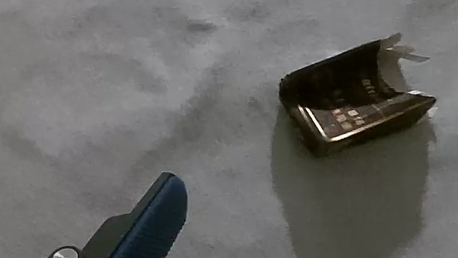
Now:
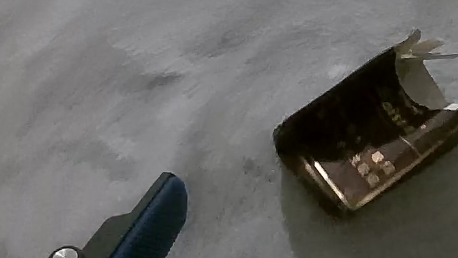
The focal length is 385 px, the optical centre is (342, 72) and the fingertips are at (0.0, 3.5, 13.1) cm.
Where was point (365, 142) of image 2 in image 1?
[345, 102]
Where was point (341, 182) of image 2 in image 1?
[322, 122]
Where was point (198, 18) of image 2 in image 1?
out of view
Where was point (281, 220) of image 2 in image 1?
[267, 148]
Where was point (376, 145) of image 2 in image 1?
[353, 106]
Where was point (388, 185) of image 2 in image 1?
[357, 132]
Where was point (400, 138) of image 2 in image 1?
[372, 105]
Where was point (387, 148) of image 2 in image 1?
[361, 109]
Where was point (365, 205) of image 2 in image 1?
[338, 142]
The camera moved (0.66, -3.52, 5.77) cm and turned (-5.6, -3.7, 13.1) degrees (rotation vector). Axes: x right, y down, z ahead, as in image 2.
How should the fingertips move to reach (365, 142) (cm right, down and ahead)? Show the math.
In image 1: (345, 102)
Lens distortion: small
Corrected for the turn = (345, 102) rotated by (5.6, 3.7, -13.1) degrees = (372, 60)
Shift in y = 60 - 142 = -82 px
Pixels from centre = 60 - 72 = -12 px
Depth = (focal length * move down - pixels from centre * move ahead) / shift = (385 * (-3.52) - (-12) * 5.77) / (-82) = (-1355.2 - (-69.24)) / (-82) = -1285.96 / (-82) = 15.7 cm
Right of the camera = (x - centre x) * depth / focal length = (365 - 342) * 15.7 / 385 = 0.9 cm
Down from the camera = (y - centre y) * depth / focal length = (142 - 72) * 15.7 / 385 = 2.9 cm
Offset = (right, down, depth) - fingertips = (0.9, 2.9, 15.7) - (0.0, 3.5, 13.1) = (0.9, -0.6, 2.6) cm
Is that point where the fingertips would close? no
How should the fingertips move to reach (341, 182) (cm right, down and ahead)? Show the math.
In image 1: (322, 122)
Lens distortion: small
Corrected for the turn = (322, 122) rotated by (5.6, 3.7, -13.1) degrees = (354, 85)
Shift in y = 85 - 182 = -97 px
Pixels from centre = 85 - 72 = 13 px
Depth = (focal length * move down - pixels from centre * move ahead) / shift = (385 * (-3.52) - 13 * 5.77) / (-97) = (-1355.2 - 75.01) / (-97) = -1430.21 / (-97) = 14.7 cm
Right of the camera = (x - centre x) * depth / focal length = (341 - 342) * 14.7 / 385 = 0.0 cm
Down from the camera = (y - centre y) * depth / focal length = (182 - 72) * 14.7 / 385 = 4.2 cm
Offset = (right, down, depth) - fingertips = (0.0, 4.2, 14.7) - (0.0, 3.5, 13.1) = (0.0, 0.7, 1.6) cm
Is that point where the fingertips would close? maybe
